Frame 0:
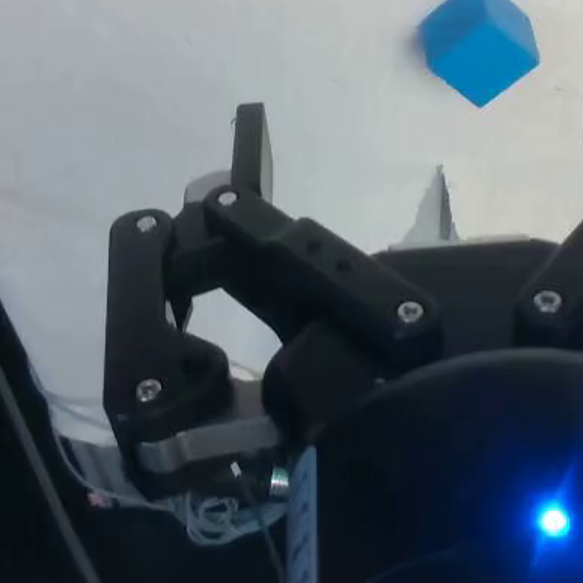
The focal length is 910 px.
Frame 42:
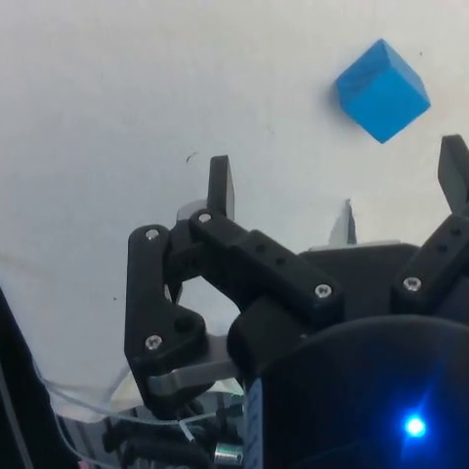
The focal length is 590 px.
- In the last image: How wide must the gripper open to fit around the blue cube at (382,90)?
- Roughly 2.4in.
